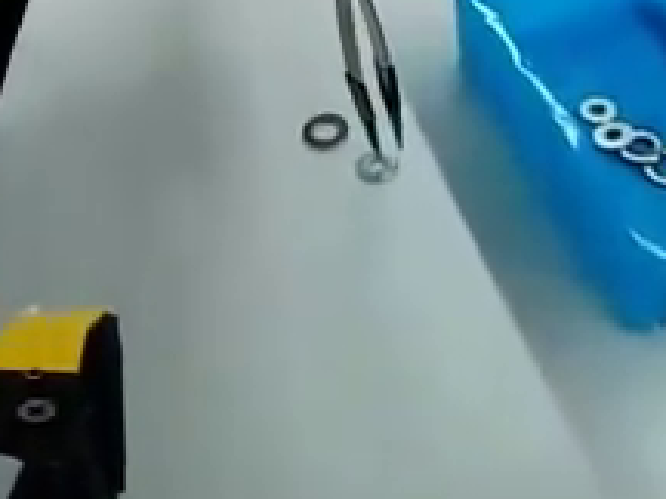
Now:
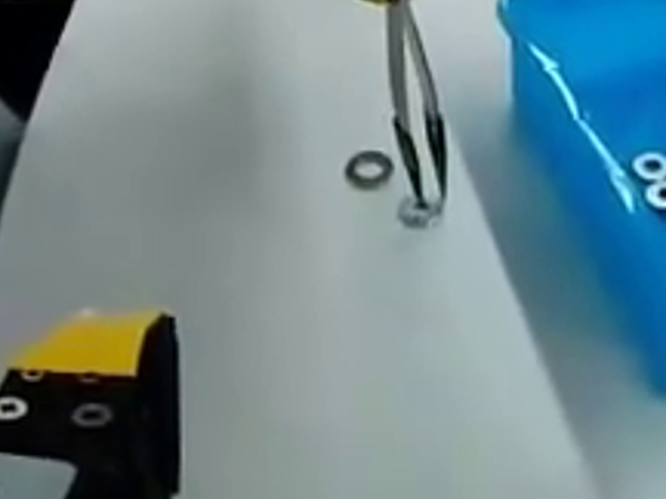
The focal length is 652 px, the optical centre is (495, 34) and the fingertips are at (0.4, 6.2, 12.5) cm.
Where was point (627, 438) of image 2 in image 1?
[592, 375]
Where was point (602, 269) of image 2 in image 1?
[555, 210]
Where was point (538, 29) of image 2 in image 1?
out of view
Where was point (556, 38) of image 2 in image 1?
out of view
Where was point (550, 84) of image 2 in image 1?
[493, 36]
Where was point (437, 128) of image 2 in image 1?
[390, 78]
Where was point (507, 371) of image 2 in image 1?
[470, 315]
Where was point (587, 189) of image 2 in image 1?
[536, 135]
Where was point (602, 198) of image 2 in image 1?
[551, 142]
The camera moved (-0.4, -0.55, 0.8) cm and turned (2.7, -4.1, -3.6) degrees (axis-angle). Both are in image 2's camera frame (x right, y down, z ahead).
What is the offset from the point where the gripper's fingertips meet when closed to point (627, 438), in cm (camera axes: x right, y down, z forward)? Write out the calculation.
Match in image 1: (592, 375)
Lens distortion: too large to triangulate
Depth by eye ≈ 15.9 cm
Right of the camera ≈ 3.8 cm
Down from the camera ≈ 11.7 cm
Offset = (right, down, depth) − fingertips = (3.8, 11.7, 15.9) − (0.4, 6.2, 12.5) = (3.4, 5.5, 3.4) cm
Is that point where the fingertips would close? no
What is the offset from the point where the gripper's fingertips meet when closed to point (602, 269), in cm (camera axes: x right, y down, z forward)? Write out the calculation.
Match in image 1: (555, 210)
Lens distortion: too large to triangulate
Depth by eye ≈ 20.5 cm
Right of the camera ≈ 3.6 cm
Down from the camera ≈ 7.8 cm
Offset = (right, down, depth) − fingertips = (3.6, 7.8, 20.5) − (0.4, 6.2, 12.5) = (3.2, 1.6, 8.0) cm
Is that point where the fingertips would close? no
